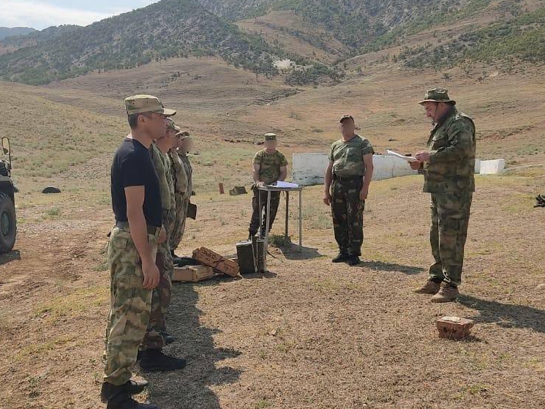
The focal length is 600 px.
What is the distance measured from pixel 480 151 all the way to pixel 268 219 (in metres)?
26.9

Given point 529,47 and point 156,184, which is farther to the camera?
point 529,47

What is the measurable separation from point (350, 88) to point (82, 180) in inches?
1974

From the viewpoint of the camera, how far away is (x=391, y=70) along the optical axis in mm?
77612

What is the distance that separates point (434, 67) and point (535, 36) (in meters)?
11.4

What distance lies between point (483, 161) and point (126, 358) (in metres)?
18.3

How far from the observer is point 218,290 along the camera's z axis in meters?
7.35

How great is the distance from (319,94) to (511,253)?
211 ft

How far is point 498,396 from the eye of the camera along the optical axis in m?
3.88

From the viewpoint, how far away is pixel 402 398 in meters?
3.99

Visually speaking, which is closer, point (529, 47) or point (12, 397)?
point (12, 397)

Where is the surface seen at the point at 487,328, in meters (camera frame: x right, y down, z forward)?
(1.91, 1.10, 5.26)

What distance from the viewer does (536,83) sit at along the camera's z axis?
55.3m

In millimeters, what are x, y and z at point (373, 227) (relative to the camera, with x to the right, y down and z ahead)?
(2014, 453, 11942)

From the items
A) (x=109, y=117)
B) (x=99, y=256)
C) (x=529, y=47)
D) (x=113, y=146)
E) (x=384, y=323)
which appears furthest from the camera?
(x=529, y=47)

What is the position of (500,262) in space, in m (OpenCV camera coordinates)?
(2.93, 0.74, 7.66)

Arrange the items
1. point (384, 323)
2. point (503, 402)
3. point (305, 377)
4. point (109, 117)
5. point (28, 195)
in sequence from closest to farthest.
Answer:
1. point (503, 402)
2. point (305, 377)
3. point (384, 323)
4. point (28, 195)
5. point (109, 117)

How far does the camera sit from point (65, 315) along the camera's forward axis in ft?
22.0

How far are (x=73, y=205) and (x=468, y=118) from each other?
1342 centimetres

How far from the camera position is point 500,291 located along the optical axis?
6474 millimetres

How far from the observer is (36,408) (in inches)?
172

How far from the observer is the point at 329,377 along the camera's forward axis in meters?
4.45

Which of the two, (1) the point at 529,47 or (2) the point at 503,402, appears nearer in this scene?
(2) the point at 503,402
